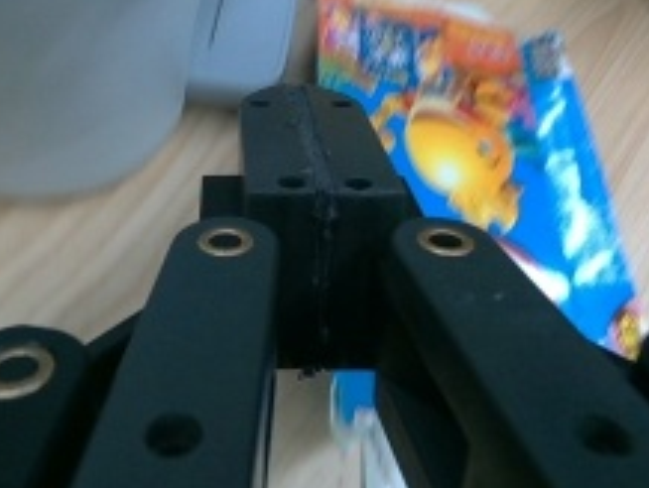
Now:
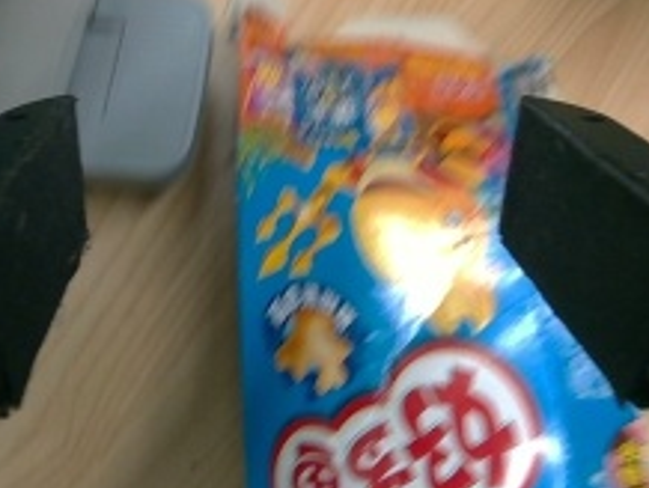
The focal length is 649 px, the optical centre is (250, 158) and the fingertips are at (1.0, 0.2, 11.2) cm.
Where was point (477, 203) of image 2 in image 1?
[504, 137]
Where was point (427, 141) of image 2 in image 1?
[463, 87]
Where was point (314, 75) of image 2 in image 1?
[374, 26]
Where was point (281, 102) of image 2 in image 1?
[350, 42]
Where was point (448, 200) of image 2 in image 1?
[480, 133]
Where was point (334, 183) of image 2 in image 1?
[391, 107]
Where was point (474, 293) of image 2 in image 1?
[502, 202]
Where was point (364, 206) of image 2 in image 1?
[414, 129]
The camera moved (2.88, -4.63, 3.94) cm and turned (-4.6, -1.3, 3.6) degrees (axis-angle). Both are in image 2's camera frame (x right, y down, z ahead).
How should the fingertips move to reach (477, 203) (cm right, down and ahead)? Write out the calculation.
In image 1: (504, 137)
Lens distortion: small
With the camera's turn undone = (504, 137) rotated by (4.6, 1.3, -3.6) degrees = (519, 67)
Disparity in y = 67 − 203 = -136 px
Pixels from centre = 67 − 158 = -91 px
Depth = (focal length × move down − pixels from centre × move ahead) / disparity = (649 × (-4.63) − (-91) × 3.94) / (-136) = (-3004.87 − (-358.54)) / (-136) = -2646.33 / (-136) = 19.5 cm
Right of the camera = (x − centre x) × depth / focal length = (477 − 250) × 19.5 / 649 = 6.8 cm
Down from the camera = (y − centre y) × depth / focal length = (203 − 158) × 19.5 / 649 = 1.4 cm
Offset = (right, down, depth) − fingertips = (6.8, 1.4, 19.5) − (1.0, 0.2, 11.2) = (5.8, 1.2, 8.3) cm
Would closing now pinch that exact spot? no
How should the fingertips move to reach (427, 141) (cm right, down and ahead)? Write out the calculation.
In image 1: (463, 87)
Lens distortion: small
With the camera's turn undone = (463, 87) rotated by (4.6, 1.3, -3.6) degrees = (476, 19)
Disparity in y = 19 − 141 = -122 px
Pixels from centre = 19 − 158 = -139 px
Depth = (focal length × move down − pixels from centre × move ahead) / disparity = (649 × (-4.63) − (-139) × 3.94) / (-122) = (-3004.87 − (-547.66)) / (-122) = -2457.21 / (-122) = 20.1 cm
Right of the camera = (x − centre x) × depth / focal length = (427 − 250) × 20.1 / 649 = 5.5 cm
Down from the camera = (y − centre y) × depth / focal length = (141 − 158) × 20.1 / 649 = -0.5 cm
Offset = (right, down, depth) − fingertips = (5.5, -0.5, 20.1) − (1.0, 0.2, 11.2) = (4.5, -0.7, 8.9) cm
Would closing now pinch that exact spot? no
